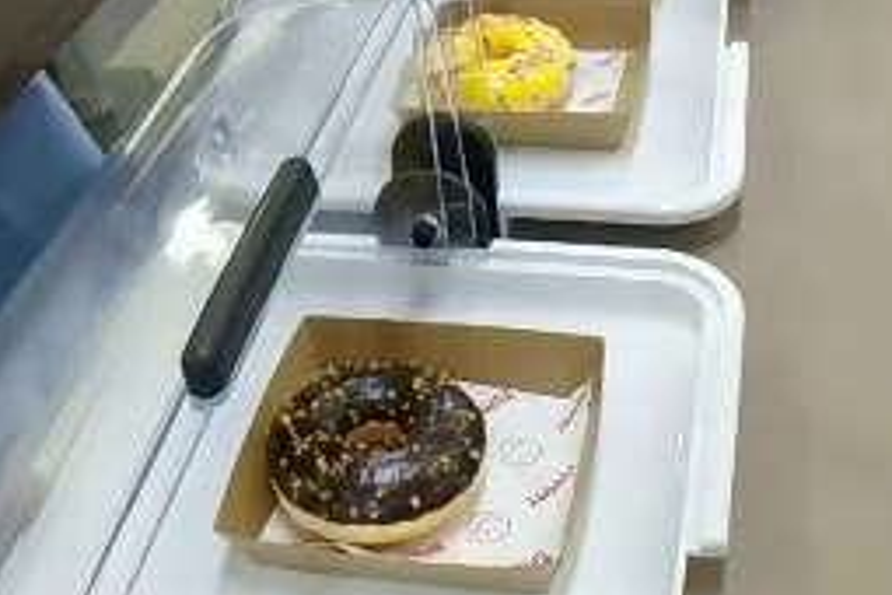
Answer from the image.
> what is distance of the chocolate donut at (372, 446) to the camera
Close to 54.2 centimeters.
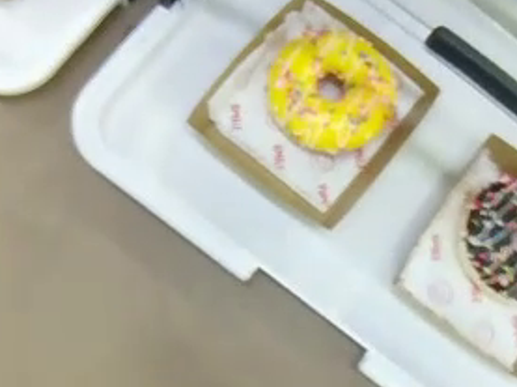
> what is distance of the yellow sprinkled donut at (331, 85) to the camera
Close to 49.8 centimeters.
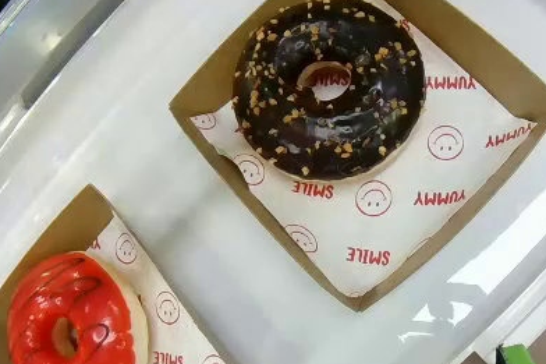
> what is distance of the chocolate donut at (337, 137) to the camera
Close to 22.4 centimeters.
